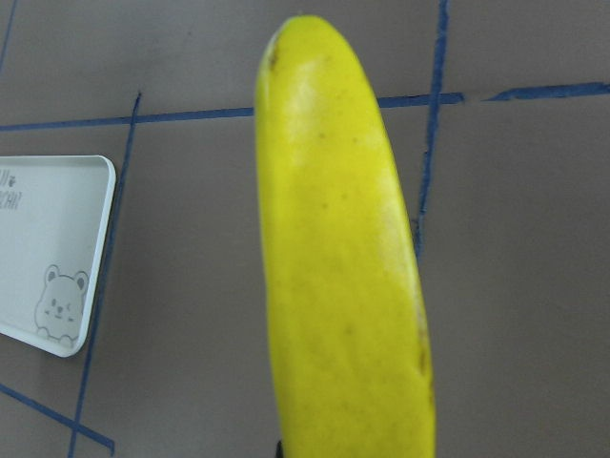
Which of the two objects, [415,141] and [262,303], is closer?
[415,141]

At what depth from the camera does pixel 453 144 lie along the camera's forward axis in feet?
1.23

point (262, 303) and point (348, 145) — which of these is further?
point (262, 303)

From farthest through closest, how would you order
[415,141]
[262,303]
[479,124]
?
[262,303] > [415,141] > [479,124]

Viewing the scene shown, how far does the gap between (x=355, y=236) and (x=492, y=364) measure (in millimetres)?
273

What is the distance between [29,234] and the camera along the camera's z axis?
26.35 inches

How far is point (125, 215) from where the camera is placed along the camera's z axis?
0.57m

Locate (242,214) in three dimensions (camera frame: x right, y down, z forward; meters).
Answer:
(-0.069, -0.014, 0.476)

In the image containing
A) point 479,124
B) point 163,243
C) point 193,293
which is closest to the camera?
point 479,124

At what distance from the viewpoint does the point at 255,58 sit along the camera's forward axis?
50.3cm

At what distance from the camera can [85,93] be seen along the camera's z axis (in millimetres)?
658

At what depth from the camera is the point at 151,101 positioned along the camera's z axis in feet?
1.90

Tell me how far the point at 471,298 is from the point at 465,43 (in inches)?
8.66

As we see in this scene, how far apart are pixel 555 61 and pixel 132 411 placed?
548 millimetres

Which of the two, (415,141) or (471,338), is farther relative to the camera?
(415,141)

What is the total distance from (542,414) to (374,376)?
0.897ft

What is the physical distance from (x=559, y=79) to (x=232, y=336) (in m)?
0.37

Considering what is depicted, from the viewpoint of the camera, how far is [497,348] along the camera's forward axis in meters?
0.34

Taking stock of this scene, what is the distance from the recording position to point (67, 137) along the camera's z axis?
0.66 meters

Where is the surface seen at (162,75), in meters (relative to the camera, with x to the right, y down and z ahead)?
(-0.188, -0.199, 0.578)

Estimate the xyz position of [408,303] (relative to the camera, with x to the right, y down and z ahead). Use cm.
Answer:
(2.6, 2.0, 11.4)

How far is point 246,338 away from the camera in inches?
17.59

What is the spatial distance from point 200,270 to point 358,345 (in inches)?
15.91
